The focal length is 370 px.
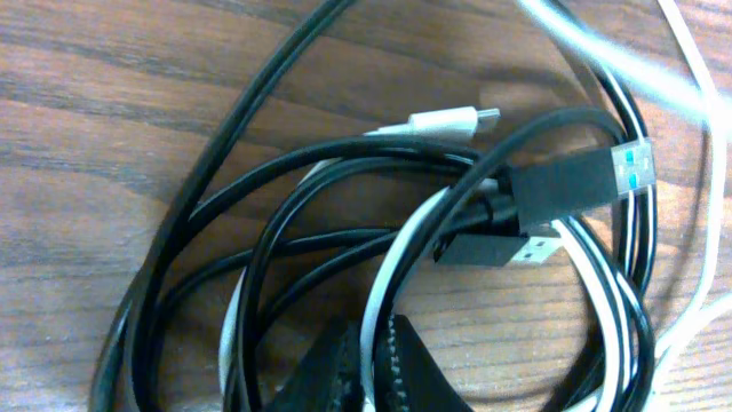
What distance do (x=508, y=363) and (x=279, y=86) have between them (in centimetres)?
10.2

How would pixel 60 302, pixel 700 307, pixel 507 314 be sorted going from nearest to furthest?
pixel 60 302 → pixel 507 314 → pixel 700 307

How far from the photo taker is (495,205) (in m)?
0.09

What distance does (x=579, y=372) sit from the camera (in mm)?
119

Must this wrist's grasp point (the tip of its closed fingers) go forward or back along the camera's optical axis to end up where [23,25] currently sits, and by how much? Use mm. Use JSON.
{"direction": "back", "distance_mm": 19}

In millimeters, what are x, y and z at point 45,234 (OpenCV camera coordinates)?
(-70, 6, 80)

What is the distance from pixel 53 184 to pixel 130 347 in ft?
0.13

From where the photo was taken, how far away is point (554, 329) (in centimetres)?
11.5

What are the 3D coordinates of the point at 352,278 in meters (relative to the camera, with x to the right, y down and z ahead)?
(-0.004, 0.019, 0.098)

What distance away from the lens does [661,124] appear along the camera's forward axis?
0.12m

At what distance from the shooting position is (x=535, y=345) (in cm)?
11.4

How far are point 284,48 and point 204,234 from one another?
0.158ft

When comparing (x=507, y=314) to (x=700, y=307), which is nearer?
(x=507, y=314)

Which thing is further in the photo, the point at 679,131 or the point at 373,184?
the point at 679,131

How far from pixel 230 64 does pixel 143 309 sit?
5.9cm

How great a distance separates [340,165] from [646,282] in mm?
106

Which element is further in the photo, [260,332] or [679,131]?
[679,131]

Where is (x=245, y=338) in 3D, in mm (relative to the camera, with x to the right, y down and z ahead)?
(-28, 30, 85)

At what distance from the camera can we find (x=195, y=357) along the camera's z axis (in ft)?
0.29

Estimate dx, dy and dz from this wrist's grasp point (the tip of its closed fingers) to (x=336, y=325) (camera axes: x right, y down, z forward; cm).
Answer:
(-0.6, -0.6, -0.9)

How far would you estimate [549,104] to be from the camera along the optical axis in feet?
0.36

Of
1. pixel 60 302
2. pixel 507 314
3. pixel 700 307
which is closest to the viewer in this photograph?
pixel 60 302

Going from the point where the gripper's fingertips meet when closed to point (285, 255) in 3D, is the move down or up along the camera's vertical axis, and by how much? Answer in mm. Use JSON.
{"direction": "up", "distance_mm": 22}

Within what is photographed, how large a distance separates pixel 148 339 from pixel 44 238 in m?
0.03

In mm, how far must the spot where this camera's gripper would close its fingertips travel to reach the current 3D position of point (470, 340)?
34

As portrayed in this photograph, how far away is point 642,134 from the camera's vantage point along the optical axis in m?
0.11

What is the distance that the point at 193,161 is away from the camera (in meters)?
0.09
